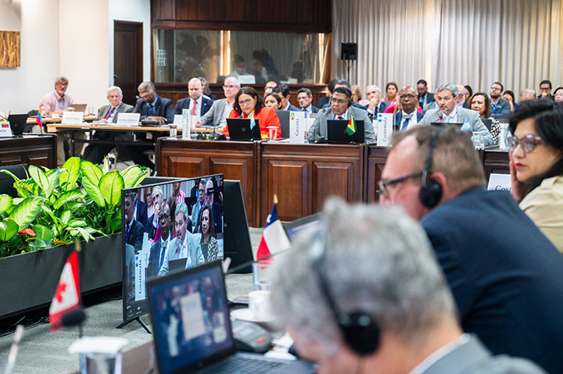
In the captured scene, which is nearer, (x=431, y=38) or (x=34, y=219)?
(x=34, y=219)

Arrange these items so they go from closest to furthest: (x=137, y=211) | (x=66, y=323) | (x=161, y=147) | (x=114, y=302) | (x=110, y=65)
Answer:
(x=66, y=323) < (x=137, y=211) < (x=114, y=302) < (x=161, y=147) < (x=110, y=65)

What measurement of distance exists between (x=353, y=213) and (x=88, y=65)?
1287 cm

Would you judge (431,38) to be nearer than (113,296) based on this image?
No

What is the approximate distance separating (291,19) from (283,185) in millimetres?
7793

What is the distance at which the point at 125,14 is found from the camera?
13.3m

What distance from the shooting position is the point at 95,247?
417 centimetres

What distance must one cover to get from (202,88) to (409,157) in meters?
9.28

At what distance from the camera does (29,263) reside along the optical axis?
378cm

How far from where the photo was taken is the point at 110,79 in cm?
1305

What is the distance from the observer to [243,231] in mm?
3660

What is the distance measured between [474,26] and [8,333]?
11869 mm

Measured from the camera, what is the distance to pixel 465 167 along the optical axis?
1668 mm

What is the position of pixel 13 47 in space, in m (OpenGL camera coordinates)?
(-4.32, 2.26, -11.97)

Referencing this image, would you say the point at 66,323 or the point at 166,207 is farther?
the point at 166,207

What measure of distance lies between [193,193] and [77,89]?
1000 centimetres

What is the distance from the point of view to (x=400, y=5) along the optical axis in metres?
14.2

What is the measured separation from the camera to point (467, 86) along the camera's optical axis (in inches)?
523

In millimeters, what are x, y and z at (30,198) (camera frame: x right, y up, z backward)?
(-1305, -61, -3850)

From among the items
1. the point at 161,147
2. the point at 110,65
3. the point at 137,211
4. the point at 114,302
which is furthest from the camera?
the point at 110,65

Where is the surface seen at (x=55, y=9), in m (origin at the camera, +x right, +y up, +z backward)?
(-3.95, 3.11, -13.00)

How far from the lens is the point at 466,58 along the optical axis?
14031 millimetres

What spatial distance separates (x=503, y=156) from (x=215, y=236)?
136 inches
